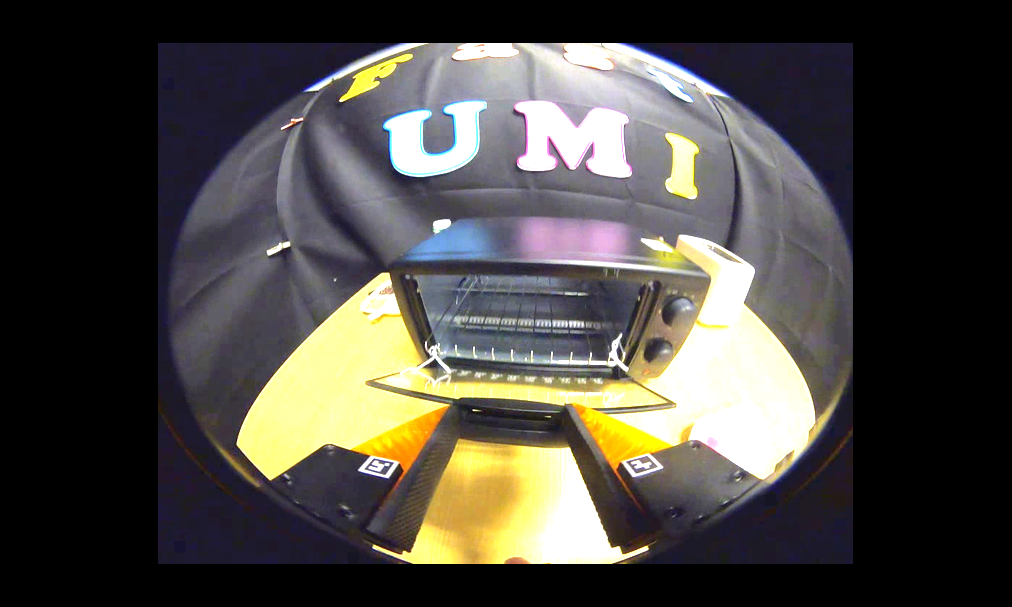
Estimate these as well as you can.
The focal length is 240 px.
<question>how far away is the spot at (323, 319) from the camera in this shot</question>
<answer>Maybe 72.3cm.</answer>
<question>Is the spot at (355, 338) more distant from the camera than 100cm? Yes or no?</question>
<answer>no</answer>
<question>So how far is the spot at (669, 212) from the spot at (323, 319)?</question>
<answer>Straight line: 136.3cm.</answer>
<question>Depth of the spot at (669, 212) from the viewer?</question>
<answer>Approximately 63.4cm.</answer>
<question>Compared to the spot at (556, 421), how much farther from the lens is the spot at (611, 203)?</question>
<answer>50.9cm, approximately.</answer>
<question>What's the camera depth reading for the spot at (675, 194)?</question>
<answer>59.2cm from the camera.</answer>
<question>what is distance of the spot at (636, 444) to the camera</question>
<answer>The spot at (636, 444) sits about 7.7cm away.</answer>
